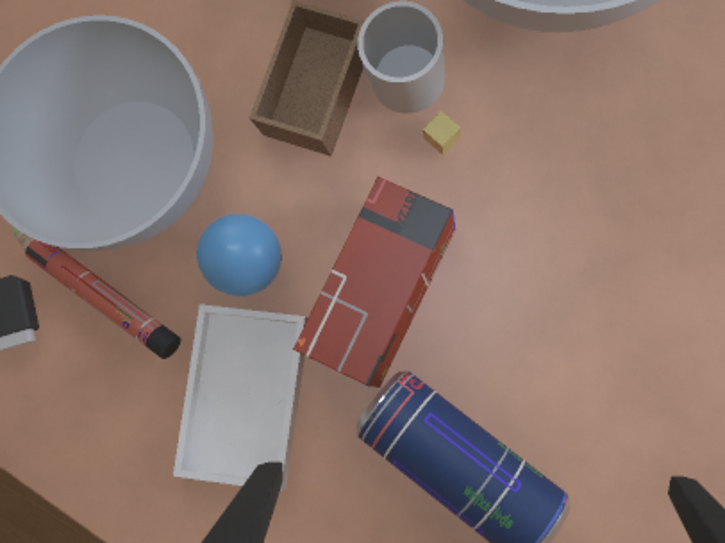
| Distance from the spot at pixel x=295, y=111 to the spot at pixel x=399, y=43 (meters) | 0.09 |
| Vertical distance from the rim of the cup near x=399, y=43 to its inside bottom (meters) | 0.05 |
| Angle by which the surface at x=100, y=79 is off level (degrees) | 54 |
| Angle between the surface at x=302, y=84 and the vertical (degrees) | 90 |
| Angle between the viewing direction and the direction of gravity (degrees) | 14 |
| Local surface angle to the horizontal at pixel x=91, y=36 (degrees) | 78 |
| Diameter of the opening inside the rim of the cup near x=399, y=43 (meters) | 0.05 |
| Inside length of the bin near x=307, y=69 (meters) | 0.08 |
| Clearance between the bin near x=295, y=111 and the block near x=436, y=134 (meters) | 0.06 |
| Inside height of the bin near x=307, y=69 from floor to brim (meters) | 0.03 |
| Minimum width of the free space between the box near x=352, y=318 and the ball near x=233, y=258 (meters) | 0.04 |
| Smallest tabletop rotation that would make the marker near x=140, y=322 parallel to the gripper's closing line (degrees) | 33 |
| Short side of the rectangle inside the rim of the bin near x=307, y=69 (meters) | 0.05 |
